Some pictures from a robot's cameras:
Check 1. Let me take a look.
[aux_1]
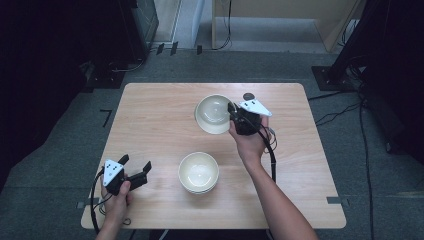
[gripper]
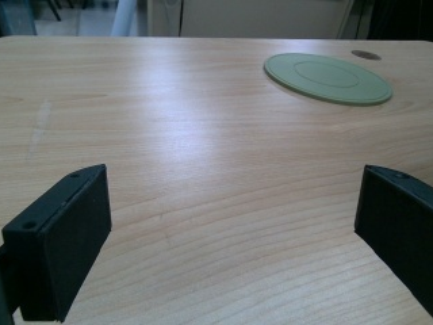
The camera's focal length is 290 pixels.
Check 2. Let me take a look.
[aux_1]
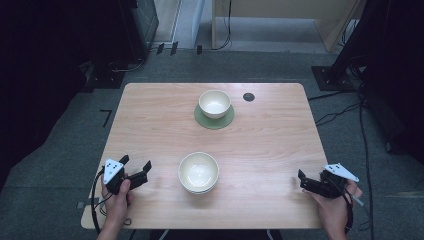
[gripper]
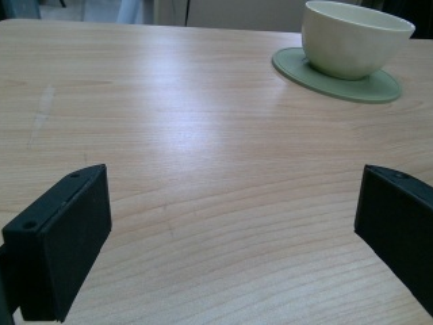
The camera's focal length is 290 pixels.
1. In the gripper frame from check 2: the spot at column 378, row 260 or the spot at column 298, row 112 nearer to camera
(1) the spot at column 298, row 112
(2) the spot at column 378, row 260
2
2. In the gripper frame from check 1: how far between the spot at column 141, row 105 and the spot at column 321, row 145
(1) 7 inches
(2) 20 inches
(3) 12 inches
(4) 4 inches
1
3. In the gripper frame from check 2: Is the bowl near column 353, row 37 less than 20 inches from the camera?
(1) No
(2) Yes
2
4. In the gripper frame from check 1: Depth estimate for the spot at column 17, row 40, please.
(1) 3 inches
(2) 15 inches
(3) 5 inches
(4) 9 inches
2
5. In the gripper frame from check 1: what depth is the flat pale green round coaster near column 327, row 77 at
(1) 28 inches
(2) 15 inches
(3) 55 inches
2
